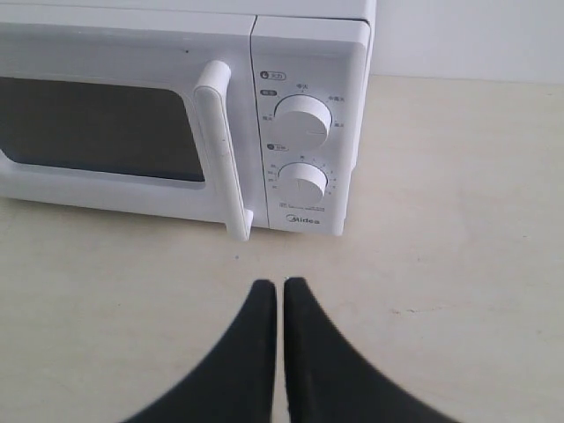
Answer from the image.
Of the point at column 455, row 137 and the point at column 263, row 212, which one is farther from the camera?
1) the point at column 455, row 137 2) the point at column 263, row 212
1)
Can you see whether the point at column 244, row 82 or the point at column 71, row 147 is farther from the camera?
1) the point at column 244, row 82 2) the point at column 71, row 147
2)
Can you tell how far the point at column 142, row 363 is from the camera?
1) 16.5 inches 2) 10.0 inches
1)
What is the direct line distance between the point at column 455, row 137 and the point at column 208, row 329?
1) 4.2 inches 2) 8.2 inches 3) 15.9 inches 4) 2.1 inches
3)
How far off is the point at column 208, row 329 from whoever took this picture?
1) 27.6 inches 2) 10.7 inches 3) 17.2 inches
3)
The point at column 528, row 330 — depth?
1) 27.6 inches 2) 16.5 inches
2)
